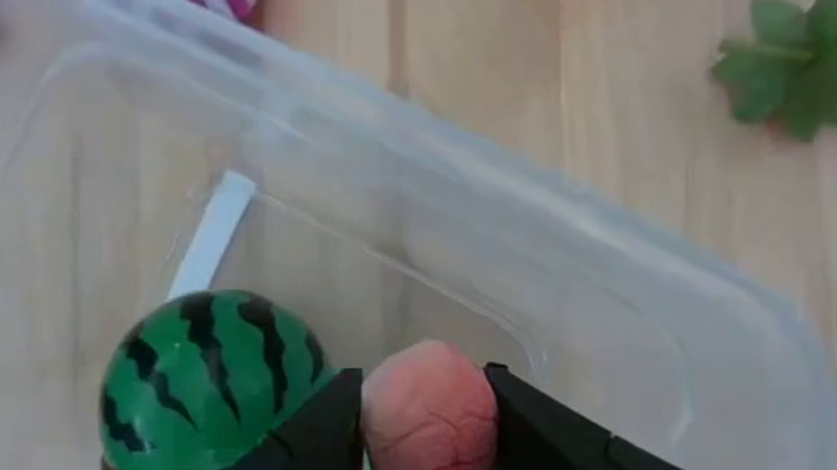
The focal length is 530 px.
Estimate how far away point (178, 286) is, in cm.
17.7
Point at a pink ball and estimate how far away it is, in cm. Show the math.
Location: (430, 411)
Endpoints: (365, 442), (495, 411)
Size in pixels = sqrt((495 - 365)^2 + (442 - 411)^2) = 134 px
True size ≈ 2.3 cm
Depth = focal length * true size / size in pixels = 530 * 2.3 / 134 = 9.1 cm
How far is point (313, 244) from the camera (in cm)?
16.9
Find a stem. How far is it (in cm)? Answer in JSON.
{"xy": [730, 46], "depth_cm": 14.7}
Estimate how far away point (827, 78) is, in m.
0.130
